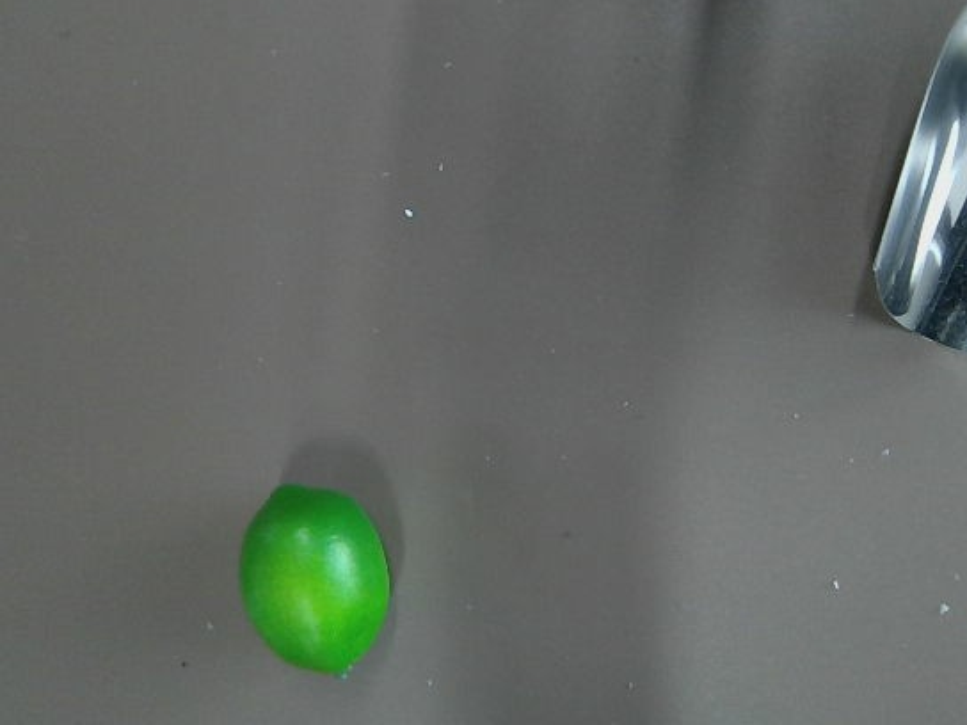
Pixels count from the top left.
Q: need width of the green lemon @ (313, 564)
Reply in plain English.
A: I'd put it at 5.6 cm.
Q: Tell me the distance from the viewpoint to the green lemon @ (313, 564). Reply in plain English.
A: Maybe 30.4 cm.
